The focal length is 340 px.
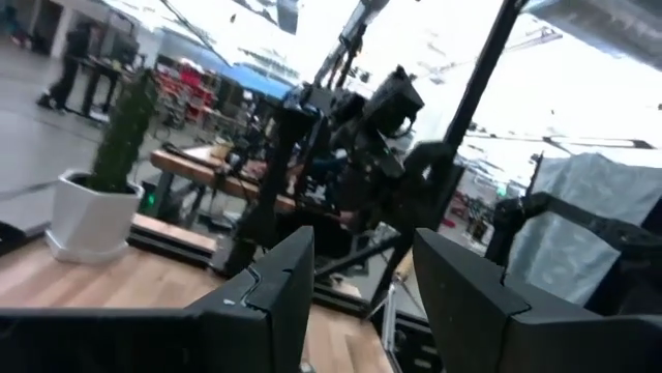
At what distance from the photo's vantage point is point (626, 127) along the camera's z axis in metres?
3.705

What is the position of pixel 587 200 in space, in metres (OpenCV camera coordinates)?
(1.574, 0.068, 2.056)

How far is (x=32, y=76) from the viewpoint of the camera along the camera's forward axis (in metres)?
4.731

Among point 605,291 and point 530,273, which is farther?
point 530,273

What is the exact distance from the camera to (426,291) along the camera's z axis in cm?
9.2

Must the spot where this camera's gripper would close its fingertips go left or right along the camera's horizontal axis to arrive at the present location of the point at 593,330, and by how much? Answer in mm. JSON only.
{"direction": "right", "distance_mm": 22}

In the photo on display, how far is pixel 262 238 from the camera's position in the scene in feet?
2.563

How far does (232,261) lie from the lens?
778 millimetres

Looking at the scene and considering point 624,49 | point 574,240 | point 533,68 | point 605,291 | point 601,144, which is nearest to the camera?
point 605,291

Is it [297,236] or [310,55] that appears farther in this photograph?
[310,55]

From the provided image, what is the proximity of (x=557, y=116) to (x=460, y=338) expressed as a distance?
15.954ft

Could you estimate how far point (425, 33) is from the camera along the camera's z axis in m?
4.178

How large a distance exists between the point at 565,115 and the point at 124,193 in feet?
15.203

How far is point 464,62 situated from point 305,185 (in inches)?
135.51

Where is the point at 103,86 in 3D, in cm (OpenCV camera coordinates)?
(-350.1, -157.0, 506.3)

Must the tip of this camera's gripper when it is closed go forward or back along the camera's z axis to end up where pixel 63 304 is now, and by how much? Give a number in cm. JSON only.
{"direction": "forward", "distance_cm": 38.9}

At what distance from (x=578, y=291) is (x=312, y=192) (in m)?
1.669

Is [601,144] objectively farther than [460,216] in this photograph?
No

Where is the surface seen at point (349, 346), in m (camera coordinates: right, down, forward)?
(0.033, 0.330, 0.702)

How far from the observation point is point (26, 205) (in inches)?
91.52

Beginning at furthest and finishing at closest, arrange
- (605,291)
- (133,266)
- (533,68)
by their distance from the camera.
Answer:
(533,68), (605,291), (133,266)

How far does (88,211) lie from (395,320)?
0.722 meters

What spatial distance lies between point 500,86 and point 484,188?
1382 millimetres

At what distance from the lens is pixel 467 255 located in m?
0.082

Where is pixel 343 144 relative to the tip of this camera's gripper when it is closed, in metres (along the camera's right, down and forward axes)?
(0.006, -0.087, 0.399)

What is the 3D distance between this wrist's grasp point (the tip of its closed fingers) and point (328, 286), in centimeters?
83.5

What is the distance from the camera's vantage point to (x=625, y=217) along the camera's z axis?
73.78 inches
